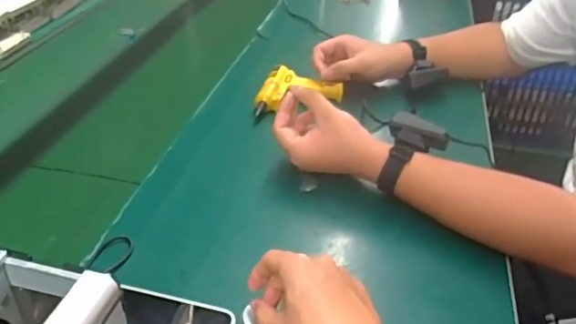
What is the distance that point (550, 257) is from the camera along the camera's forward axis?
1.767 ft

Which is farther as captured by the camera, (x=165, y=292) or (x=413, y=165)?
(x=413, y=165)

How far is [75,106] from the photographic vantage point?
798 mm

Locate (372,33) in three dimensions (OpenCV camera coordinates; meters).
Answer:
(0.192, -0.293, 1.183)

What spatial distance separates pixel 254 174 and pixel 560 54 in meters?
0.558

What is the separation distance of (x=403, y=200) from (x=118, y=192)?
14.10 inches

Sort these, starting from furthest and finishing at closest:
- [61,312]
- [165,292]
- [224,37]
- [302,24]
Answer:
[224,37] → [302,24] → [165,292] → [61,312]

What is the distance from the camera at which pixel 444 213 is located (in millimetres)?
577

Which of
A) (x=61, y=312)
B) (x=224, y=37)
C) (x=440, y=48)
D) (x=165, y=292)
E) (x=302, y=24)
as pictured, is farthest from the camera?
(x=224, y=37)

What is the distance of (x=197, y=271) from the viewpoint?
1.789 feet

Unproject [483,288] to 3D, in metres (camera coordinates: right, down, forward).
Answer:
(0.206, 0.133, 0.547)

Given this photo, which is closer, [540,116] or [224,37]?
[540,116]

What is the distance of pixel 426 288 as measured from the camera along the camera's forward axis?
562mm

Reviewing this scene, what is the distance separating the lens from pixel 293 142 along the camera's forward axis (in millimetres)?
640

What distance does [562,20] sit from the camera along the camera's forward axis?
0.820m

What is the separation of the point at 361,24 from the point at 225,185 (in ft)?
2.253

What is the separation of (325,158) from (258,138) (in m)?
0.155

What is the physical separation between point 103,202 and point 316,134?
279 mm

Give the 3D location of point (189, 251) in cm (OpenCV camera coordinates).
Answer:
(-10.8, 9.8, 56.8)

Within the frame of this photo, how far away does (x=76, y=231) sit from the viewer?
0.602 metres

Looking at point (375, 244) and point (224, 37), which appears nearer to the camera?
point (375, 244)

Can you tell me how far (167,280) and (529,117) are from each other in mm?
1054

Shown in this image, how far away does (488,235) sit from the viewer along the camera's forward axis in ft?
1.848
